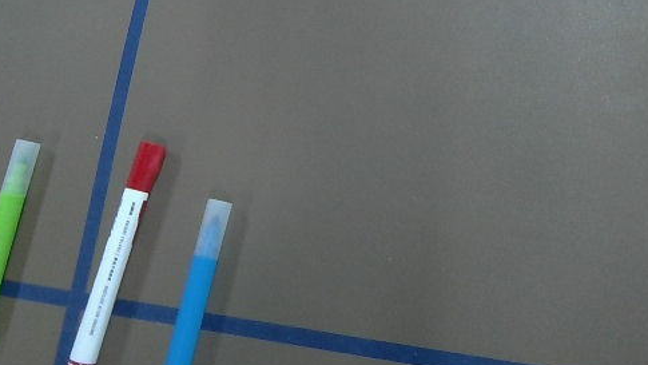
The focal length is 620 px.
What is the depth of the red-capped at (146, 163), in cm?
38.8
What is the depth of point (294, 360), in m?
0.36
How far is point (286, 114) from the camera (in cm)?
40.2
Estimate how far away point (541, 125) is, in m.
0.38
